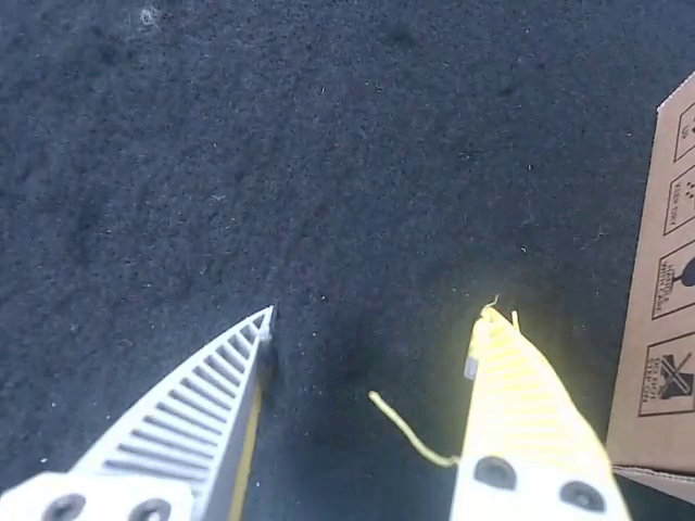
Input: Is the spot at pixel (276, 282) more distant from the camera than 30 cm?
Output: no
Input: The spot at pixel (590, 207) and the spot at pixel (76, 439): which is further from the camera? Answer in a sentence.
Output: The spot at pixel (590, 207) is further.
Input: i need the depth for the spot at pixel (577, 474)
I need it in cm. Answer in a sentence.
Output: It's roughly 8.1 cm from the lens.
